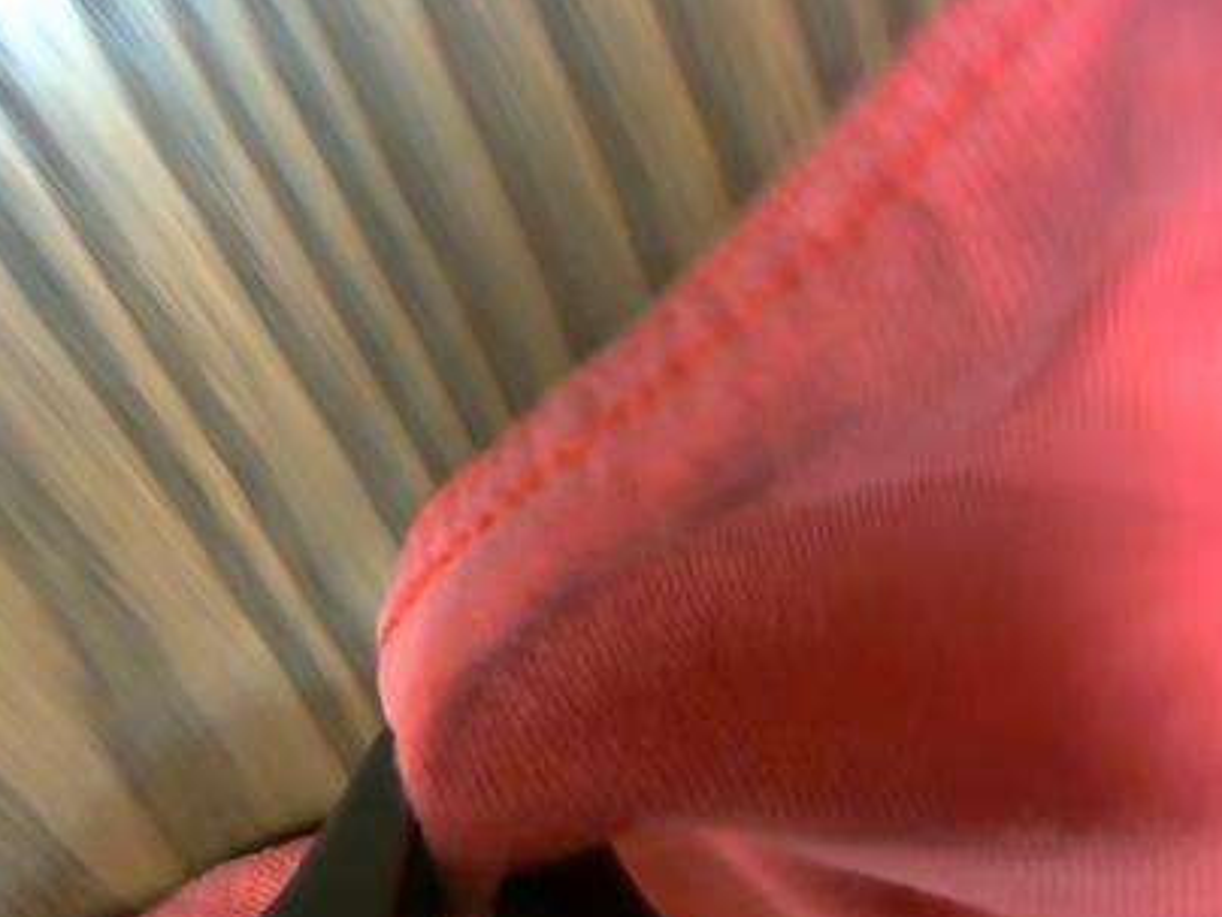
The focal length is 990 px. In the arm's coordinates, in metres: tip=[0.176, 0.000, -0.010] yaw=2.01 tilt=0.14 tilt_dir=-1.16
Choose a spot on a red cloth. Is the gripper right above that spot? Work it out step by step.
Red cloth: at (911, 609)
Spot straight below the gripper: (473, 692)
Offset right in the image ≈ 0.044 m
Offset up in the image ≈ 0.010 m
Image right, in the arm's axes = (cos(yaw), sin(yaw)) = (cos(2.01), sin(2.01)) = (-0.425, 0.905)
Image up, in the arm's axes = (-sin(yaw), cos(yaw)) = (-0.905, -0.425)
Move = offset right * image right + offset up * image up = 0.044 * (-0.425, 0.905) + 0.010 * (-0.905, -0.425) = (-0.028, 0.036) m
Target = tip + move = (0.176, 0.000) + (-0.028, 0.036) = (0.148, 0.036) m
Length of the move = sqrt((-0.028)^2 + 0.036^2) = 0.046 m
Lined up (within 0.02 m)? 0.046 >= 0.02, so no
